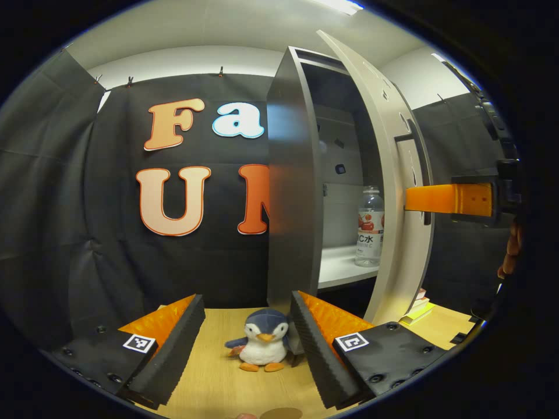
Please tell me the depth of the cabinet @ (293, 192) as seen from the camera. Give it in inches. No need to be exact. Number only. 15
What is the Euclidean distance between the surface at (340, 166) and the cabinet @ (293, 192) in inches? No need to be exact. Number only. 14
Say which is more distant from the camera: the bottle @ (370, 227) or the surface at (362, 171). surface at (362, 171)
